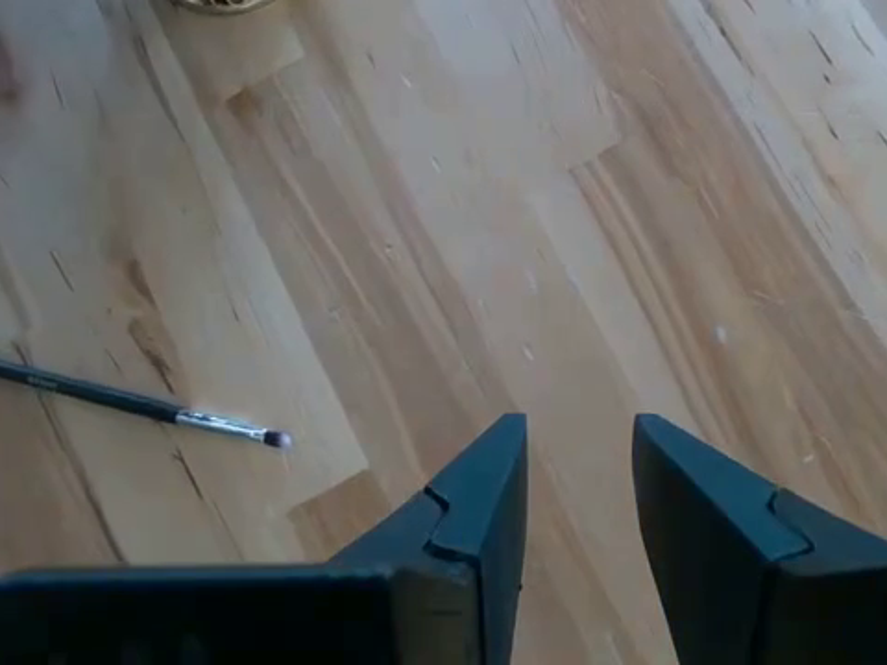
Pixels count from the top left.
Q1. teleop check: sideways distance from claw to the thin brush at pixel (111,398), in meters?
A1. Approximately 0.157 meters left.

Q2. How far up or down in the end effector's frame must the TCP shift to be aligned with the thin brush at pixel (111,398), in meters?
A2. The up/down offset of the thin brush at pixel (111,398) from the tool axis, in the end effector's frame, is 0.038 meters down.

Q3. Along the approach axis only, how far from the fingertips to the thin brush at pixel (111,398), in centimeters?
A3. The thin brush at pixel (111,398) is 9.0 centimeters ahead.

